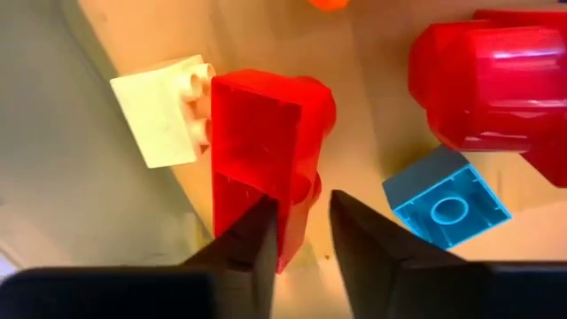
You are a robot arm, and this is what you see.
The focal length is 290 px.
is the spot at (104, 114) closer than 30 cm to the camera Yes
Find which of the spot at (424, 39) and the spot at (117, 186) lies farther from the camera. The spot at (117, 186)
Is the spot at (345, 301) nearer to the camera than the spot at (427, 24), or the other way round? The spot at (427, 24)
